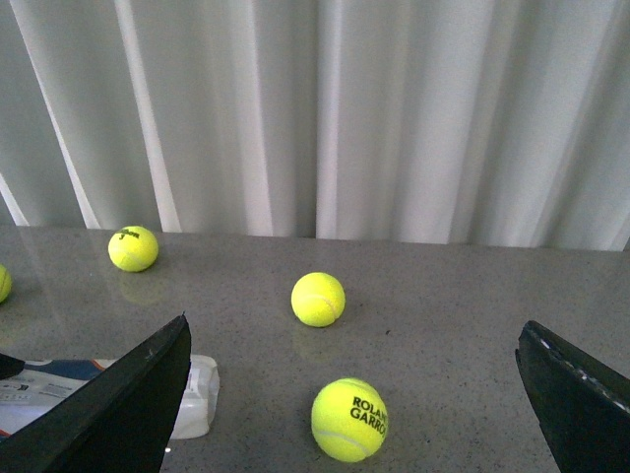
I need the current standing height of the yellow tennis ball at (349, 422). I'd say 2.6in.
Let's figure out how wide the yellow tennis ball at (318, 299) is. I'd put it at 2.6in.
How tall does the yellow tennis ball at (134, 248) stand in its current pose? It's 2.5in tall.
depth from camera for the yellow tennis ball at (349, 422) 12.4in, roughly.
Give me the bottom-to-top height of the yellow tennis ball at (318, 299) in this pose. I'd say 2.4in.
